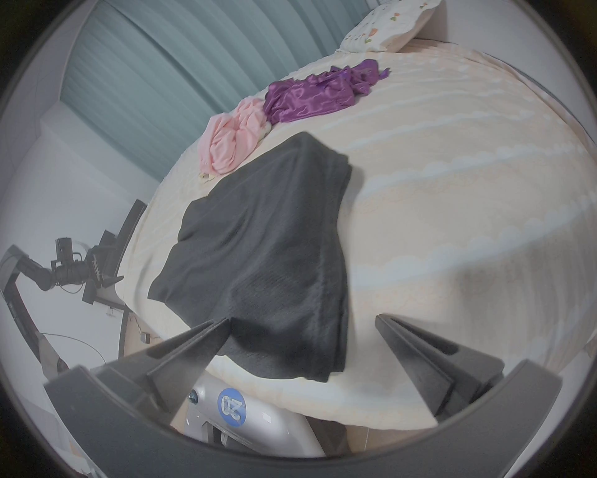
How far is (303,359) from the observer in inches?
3.44

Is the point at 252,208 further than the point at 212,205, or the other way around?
the point at 212,205

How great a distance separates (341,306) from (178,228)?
401 mm

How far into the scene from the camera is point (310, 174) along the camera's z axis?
125 millimetres

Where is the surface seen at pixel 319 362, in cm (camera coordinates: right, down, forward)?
(1.3, 7.6, 8.4)

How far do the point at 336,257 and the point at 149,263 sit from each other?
1.762 feet

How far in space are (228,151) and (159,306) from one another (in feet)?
1.07

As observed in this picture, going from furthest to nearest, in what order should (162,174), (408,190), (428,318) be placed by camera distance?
(162,174) > (408,190) > (428,318)

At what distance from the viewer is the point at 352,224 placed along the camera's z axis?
12.7 cm

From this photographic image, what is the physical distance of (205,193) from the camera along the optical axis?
1.072 ft

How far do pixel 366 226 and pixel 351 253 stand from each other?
0.03 meters

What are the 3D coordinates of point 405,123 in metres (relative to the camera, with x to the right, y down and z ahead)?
(0.131, -0.140, 0.146)

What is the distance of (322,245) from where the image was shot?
0.11 meters

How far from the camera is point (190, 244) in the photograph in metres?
0.21

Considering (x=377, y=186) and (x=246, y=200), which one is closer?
(x=377, y=186)

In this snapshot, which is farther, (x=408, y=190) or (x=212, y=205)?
(x=212, y=205)

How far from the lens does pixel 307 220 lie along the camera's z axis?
115 mm

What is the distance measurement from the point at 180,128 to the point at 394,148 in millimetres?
2233

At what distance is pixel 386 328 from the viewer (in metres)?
0.07

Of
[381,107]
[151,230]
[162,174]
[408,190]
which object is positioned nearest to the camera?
[408,190]

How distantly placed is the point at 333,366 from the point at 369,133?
0.24m

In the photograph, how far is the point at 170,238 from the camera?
0.34 metres

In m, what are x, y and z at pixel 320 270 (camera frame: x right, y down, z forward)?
(0.015, 0.021, 0.107)
